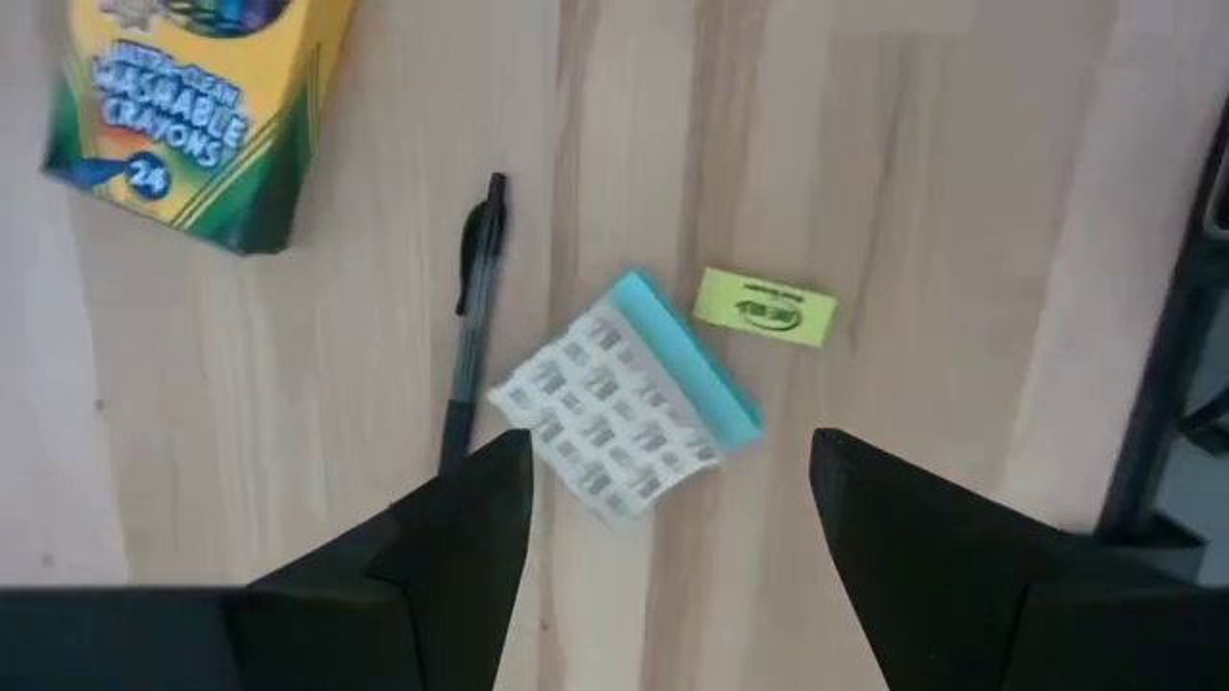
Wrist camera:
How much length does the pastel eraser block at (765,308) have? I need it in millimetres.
Looks like 50 millimetres.

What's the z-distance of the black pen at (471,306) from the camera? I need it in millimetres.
That's 234 millimetres.

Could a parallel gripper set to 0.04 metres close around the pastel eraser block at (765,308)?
Yes.

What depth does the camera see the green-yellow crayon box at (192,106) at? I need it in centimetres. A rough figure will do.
Roughly 20 centimetres.

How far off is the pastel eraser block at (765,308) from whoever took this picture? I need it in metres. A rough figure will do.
It's about 0.23 metres away.

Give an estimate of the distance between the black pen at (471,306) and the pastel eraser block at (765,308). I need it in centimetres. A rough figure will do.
Around 11 centimetres, point to point.

